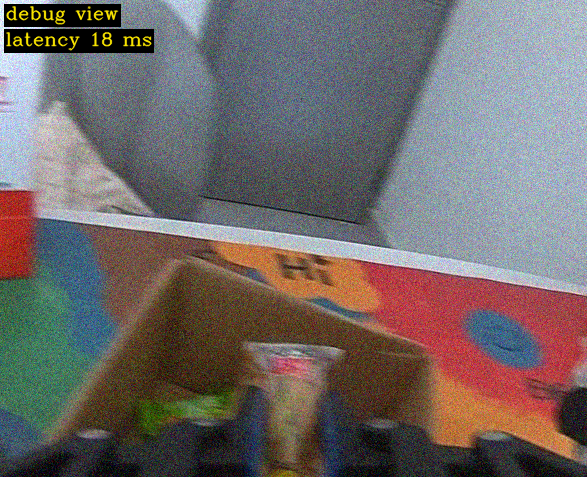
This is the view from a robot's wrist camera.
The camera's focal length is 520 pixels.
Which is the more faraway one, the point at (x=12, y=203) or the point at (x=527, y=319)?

The point at (x=527, y=319).

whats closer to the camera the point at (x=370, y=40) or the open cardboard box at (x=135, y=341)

The open cardboard box at (x=135, y=341).

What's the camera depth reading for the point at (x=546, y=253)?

1.214 metres.

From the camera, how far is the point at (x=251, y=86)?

1.885 metres.

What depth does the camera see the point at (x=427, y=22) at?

1.847 metres.

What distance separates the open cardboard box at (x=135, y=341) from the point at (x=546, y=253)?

1.218 metres.

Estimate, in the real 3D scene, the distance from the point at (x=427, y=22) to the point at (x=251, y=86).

0.733 metres.

